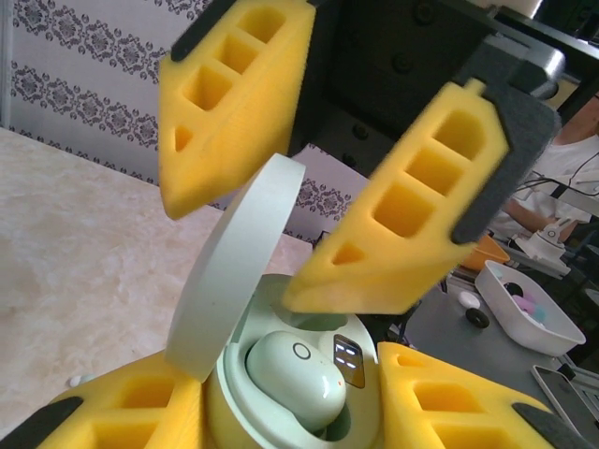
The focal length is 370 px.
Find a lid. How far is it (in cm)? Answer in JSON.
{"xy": [234, 257], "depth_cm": 6.4}
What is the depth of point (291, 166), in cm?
7.9
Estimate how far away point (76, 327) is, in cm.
40.8
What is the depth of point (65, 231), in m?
0.53
